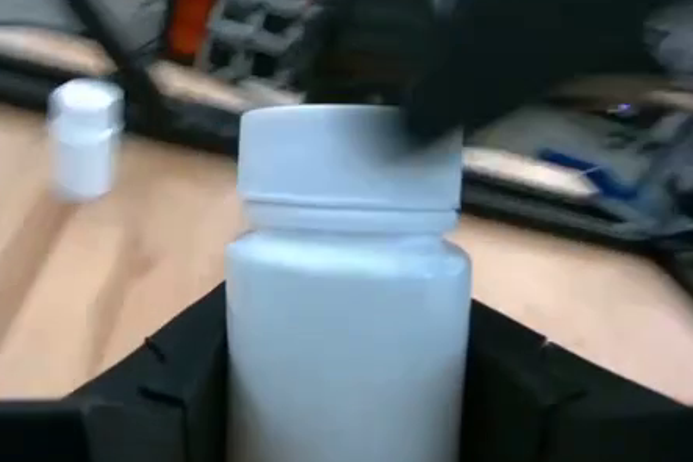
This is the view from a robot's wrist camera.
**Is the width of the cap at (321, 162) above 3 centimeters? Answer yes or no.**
no

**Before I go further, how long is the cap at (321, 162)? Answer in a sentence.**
From one end to the other, the cap at (321, 162) is roughly 3.4 centimeters.

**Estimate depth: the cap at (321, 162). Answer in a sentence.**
The cap at (321, 162) appears at a camera distance of 7.2 centimeters.

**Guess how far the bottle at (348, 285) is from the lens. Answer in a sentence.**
The depth at the bottle at (348, 285) is 7.0 centimeters.

